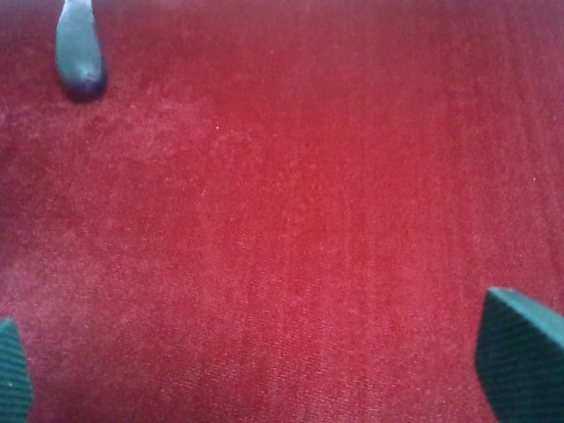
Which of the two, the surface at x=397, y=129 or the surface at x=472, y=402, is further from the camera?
the surface at x=397, y=129
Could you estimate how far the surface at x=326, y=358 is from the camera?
about 36.7 cm
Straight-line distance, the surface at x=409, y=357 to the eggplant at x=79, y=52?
about 39.3 cm
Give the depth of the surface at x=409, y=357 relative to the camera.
about 36.4 cm
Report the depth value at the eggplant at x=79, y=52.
about 50.2 cm
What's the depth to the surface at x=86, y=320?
about 39.4 cm
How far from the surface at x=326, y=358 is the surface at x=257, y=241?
about 10.6 cm
